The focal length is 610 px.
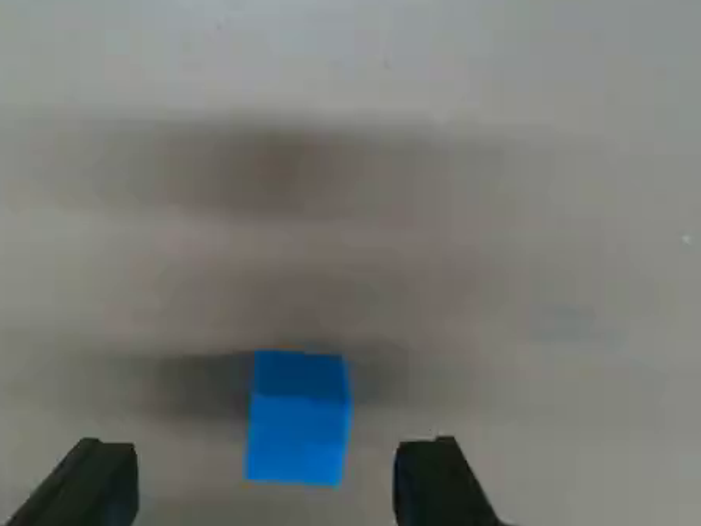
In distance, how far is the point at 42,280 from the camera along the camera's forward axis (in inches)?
8.65

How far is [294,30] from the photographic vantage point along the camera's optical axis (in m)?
0.20

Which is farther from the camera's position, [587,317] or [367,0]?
[587,317]

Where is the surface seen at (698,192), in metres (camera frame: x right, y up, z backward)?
(0.132, 0.027, -0.237)

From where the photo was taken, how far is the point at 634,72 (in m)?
0.22

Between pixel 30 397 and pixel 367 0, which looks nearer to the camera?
pixel 367 0

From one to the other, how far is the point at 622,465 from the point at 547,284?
98 mm

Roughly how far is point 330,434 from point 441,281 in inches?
2.85

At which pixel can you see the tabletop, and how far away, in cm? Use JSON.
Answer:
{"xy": [555, 238], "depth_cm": 23.7}

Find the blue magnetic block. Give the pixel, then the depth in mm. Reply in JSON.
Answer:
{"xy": [297, 417], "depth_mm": 208}

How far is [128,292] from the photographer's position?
0.738 feet

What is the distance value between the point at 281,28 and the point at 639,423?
220mm

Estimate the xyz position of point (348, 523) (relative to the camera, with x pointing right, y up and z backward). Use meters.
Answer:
(-0.001, -0.117, -0.271)

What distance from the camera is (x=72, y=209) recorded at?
213mm

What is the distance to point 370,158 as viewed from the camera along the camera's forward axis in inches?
8.61

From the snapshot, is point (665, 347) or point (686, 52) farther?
point (665, 347)

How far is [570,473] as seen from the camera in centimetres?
27.4

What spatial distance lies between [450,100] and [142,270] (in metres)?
0.13

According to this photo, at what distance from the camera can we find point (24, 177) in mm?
207
